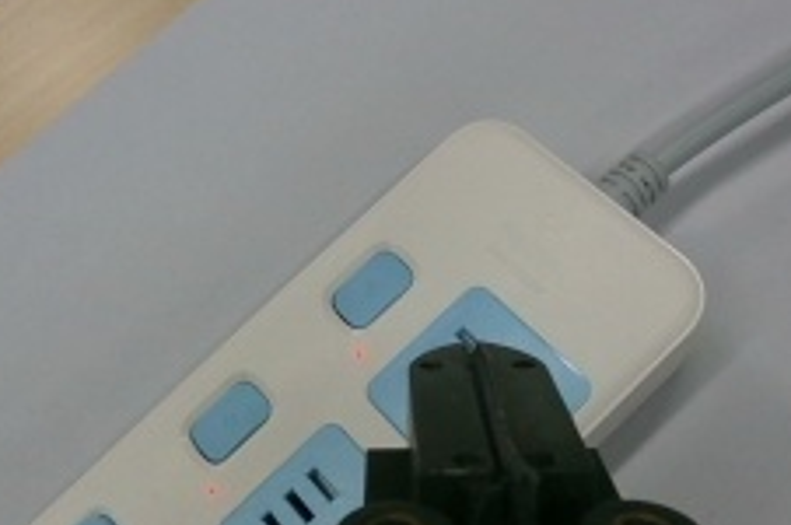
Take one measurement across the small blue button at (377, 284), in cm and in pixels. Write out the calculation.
Physical span ≈ 1.8 cm
Edge pixels: (341, 317), (401, 263)
Span in the image = √((401 − 341)² + (317 − 263)²) = 81 px
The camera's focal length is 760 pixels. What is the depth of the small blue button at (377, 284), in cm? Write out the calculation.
Distance from the camera = focal length × physical span ÷ span in the image = 760 × 1.8 ÷ 81 = 16.9 cm
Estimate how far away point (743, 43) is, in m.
0.204
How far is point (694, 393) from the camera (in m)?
0.179
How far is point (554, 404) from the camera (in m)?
0.098
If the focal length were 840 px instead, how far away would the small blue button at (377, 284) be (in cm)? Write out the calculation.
Distance from the camera = focal length × physical span ÷ span in the image = 840 × 1.8 ÷ 81 = 18.7 cm
